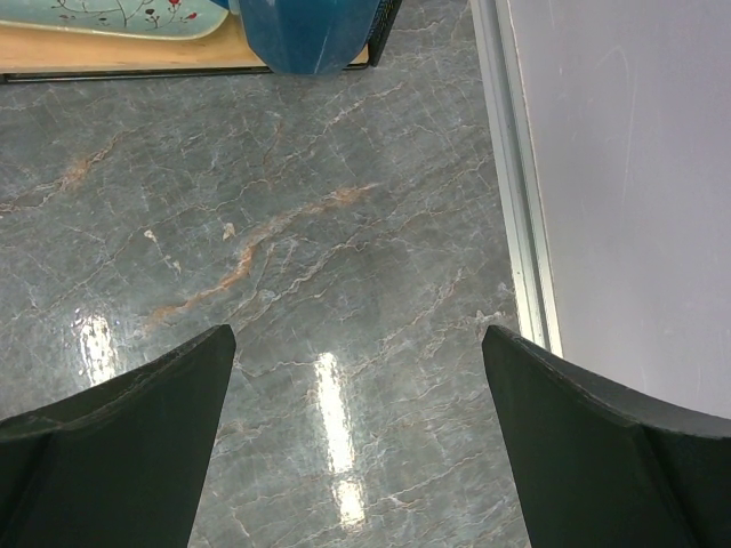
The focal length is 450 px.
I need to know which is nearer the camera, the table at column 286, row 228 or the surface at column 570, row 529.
The closer one is the surface at column 570, row 529.

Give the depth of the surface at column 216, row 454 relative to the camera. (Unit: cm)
Depth: 28.4 centimeters.

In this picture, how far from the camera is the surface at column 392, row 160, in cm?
Roughly 29.7 centimeters.

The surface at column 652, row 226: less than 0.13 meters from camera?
no

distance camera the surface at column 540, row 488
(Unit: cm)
It's about 10.5 centimeters away.

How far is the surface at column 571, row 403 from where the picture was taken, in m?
I'd estimate 0.089 meters.

